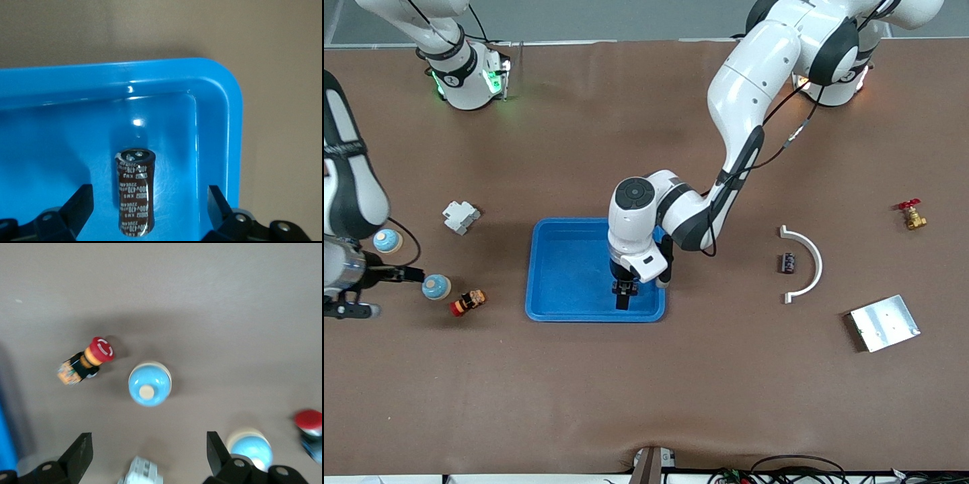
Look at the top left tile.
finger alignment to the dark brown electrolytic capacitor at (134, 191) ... Left: 0.4 inches, up: 0.7 inches.
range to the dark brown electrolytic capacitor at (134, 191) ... 5.4 inches.
